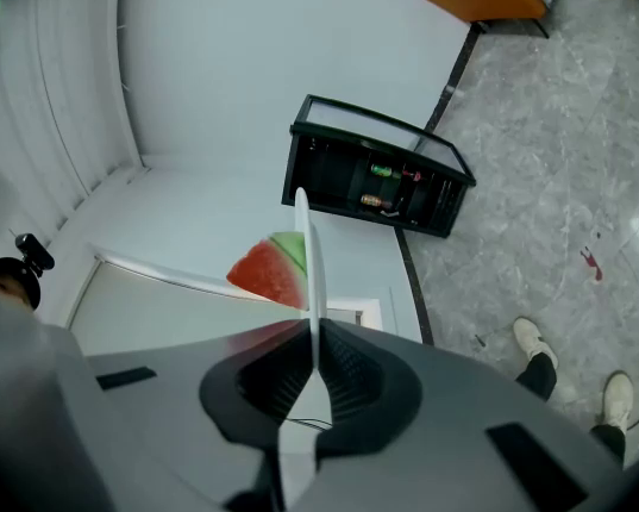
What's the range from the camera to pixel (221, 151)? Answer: Roughly 133.8 cm.
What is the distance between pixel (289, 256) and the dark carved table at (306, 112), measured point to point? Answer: I can't see the dark carved table here.
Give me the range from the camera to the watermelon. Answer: I'd say 11.1 cm.
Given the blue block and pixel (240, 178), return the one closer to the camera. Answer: I don't see the blue block anywhere in the frame.
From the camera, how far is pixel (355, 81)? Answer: Approximately 88.3 cm.
